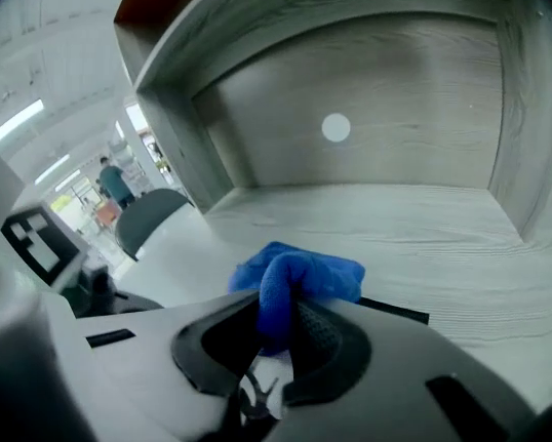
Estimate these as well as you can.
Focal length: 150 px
Could you estimate how far the surface at 193,82 is from the camera? (Unit: inches) Format: JSON

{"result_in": 9.6}

What is the distance between the camera and the surface at 210,137? (Unit: inches) Format: JSON

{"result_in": 14.2}

How distant is the surface at 210,137 from the surface at 193,82? (Unit: inches) Format: JSON

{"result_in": 5.7}

the surface at 309,286 further than 2 inches from cam
Format: JSON

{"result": true}

Is the surface at 227,173 more than 10 inches from where the picture was taken? Format: JSON

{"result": true}

